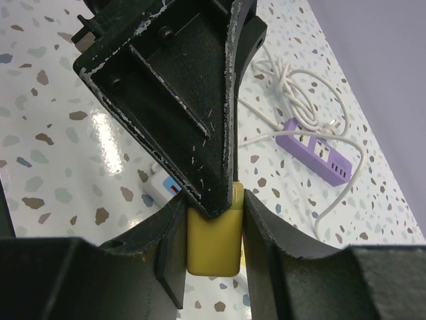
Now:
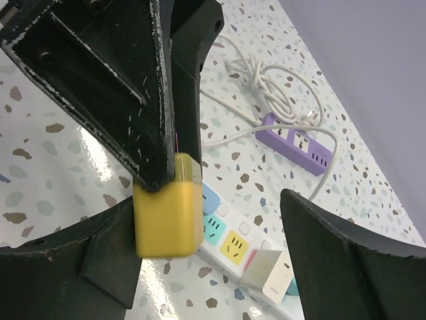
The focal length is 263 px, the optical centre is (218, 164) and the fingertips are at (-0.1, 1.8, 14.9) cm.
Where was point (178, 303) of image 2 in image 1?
[186, 304]
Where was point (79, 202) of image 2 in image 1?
[97, 193]
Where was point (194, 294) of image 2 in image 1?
[203, 296]
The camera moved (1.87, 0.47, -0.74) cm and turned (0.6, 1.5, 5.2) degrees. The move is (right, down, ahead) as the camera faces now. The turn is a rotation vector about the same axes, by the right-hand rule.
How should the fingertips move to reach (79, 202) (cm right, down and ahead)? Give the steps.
Same point in image 1: (97, 193)
Lens distortion: small
Without the rotation = (97, 193) rotated by (-0.6, -1.5, -5.2) degrees = (92, 207)
Shift in x = 92 − 79 = 13 px
Pixels from centre = 92 − 218 = -126 px
Depth = (focal length × move right − pixels from centre × move ahead) ÷ shift = (263 × 1.87 − (-126) × (-0.74)) ÷ 13 = (491.81 − 93.24) ÷ 13 = 398.57 ÷ 13 = 30.7 cm
Right of the camera ≈ -16.4 cm
Down from the camera ≈ 4.5 cm
From the fingertips = (right, down, depth) − fingertips = (-16.4, 4.5, 30.7) − (-0.1, 1.8, 14.9) = (-16.3, 2.7, 15.8) cm
Would the fingertips close on that exact spot? no
